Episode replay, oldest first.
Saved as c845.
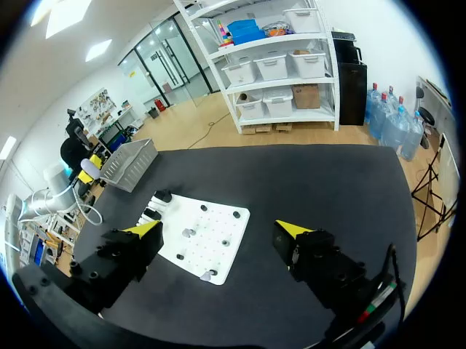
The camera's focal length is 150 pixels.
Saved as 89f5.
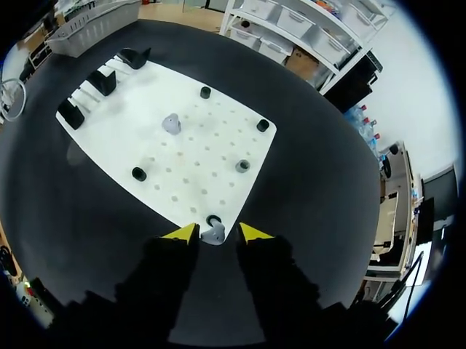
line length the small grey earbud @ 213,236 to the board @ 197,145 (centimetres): 9
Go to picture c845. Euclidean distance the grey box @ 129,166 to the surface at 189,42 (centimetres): 354
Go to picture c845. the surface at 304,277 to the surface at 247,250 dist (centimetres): 21
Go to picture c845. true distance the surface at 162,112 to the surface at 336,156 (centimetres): 459
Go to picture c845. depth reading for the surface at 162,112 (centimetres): 406
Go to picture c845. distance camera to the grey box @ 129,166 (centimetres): 50
